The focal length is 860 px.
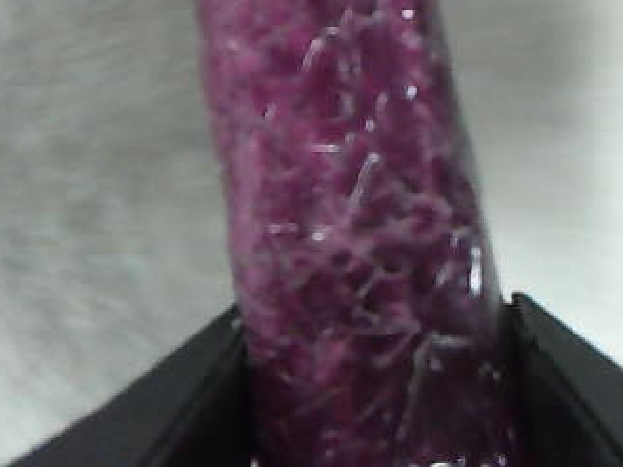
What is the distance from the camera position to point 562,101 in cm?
17.6

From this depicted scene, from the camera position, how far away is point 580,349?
0.358 feet

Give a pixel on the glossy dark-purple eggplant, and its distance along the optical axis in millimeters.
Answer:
(351, 206), 105 millimeters

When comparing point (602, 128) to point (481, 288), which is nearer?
point (481, 288)

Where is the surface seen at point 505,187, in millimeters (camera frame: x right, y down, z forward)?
(41, -9, 178)

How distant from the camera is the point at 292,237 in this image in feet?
0.35

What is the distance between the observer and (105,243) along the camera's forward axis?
0.581 ft

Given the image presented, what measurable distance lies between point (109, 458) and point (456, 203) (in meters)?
0.05

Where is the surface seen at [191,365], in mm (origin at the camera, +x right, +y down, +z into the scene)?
(-14, 16, 109)

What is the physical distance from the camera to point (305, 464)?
0.363ft

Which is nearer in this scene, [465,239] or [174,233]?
[465,239]

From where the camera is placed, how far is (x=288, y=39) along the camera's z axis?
10.6 cm

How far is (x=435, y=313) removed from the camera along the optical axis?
4.18 inches

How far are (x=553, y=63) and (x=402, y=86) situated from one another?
82mm

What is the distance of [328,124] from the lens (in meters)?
0.10

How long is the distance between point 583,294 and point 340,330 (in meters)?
0.09

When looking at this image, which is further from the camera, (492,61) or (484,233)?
(492,61)

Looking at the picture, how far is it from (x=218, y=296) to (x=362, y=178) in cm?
8.1
